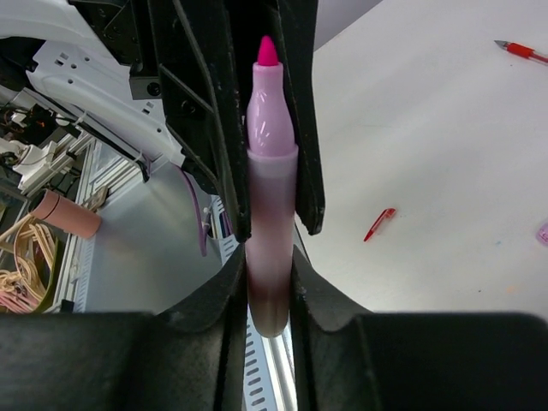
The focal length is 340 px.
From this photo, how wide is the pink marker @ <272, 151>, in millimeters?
13 millimeters
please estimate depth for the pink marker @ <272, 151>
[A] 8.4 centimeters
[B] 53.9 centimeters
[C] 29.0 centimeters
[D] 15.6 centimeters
A
